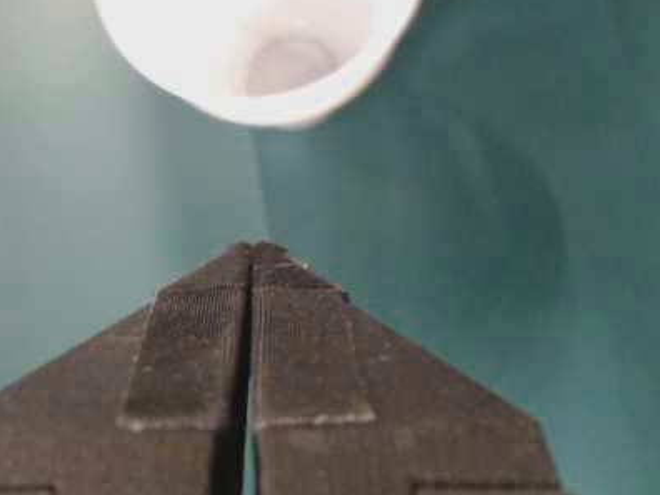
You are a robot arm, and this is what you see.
true distance the spot at (519,230) to the spot at (349,187) = 2.0 inches
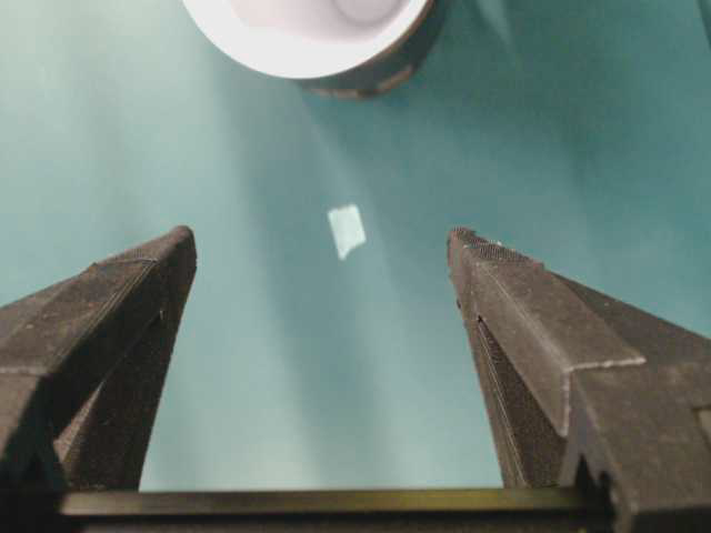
true distance the spot at (39,34) to the spot at (703,143) = 10.5 inches
